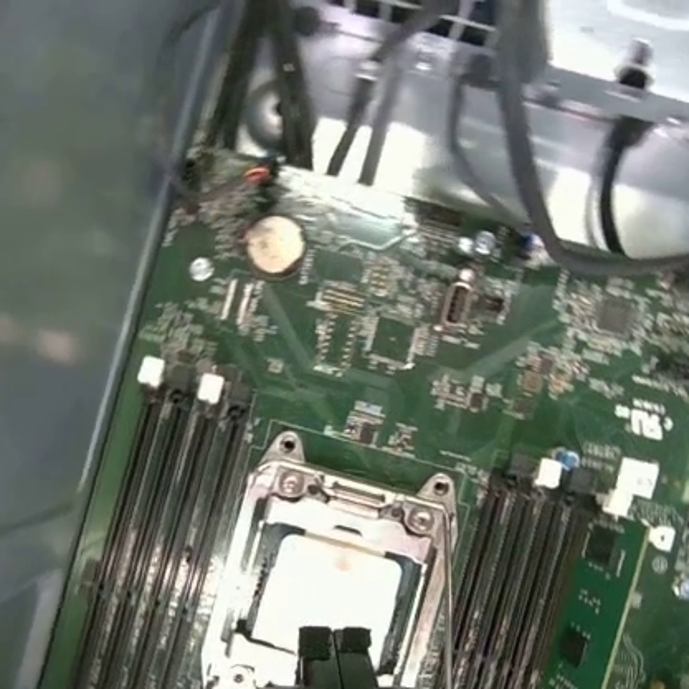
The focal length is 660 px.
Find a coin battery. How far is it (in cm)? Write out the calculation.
Pixel: (273, 247)
Edges: (254, 266), (296, 223)
Apparent size = sqrt((296 - 254)^2 + (266 - 223)^2) = 60 px
Actual size: about 2.1 cm
Depth = focal length * actual size / apparent size = 660 * 2.1 / 60 = 23.1 cm
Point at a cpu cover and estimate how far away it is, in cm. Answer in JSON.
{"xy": [342, 493], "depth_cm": 22.6}
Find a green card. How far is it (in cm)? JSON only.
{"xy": [597, 617], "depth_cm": 20.5}
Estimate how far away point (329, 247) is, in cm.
23.3
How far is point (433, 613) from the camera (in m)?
0.229
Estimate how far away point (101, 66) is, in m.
0.158
